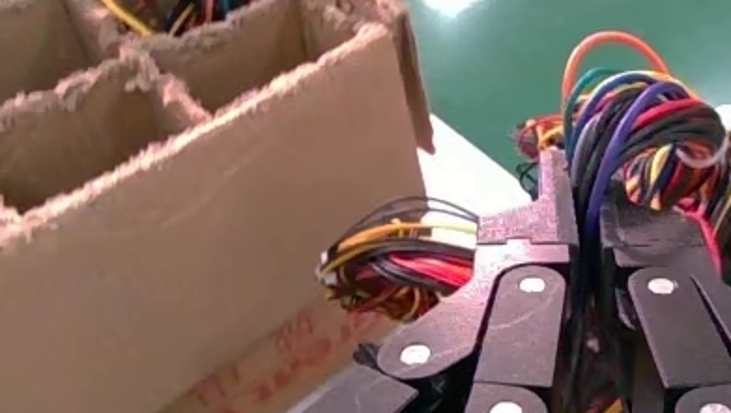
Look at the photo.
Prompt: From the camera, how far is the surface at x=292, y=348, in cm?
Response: Roughly 53 cm.

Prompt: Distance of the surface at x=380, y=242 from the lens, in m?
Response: About 0.34 m.

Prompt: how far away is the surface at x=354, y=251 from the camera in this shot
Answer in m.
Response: I'd estimate 0.35 m.

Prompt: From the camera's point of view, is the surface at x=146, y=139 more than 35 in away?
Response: no

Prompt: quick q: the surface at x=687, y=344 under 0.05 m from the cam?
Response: no

